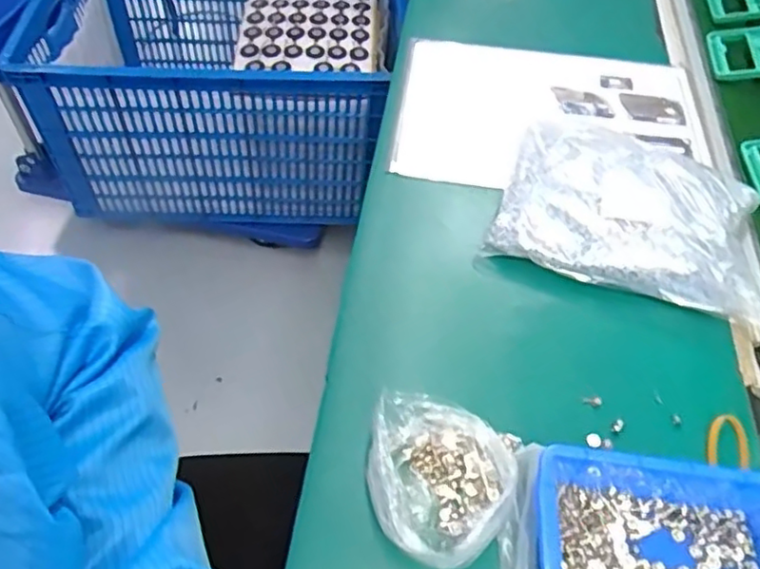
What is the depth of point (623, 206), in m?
0.520
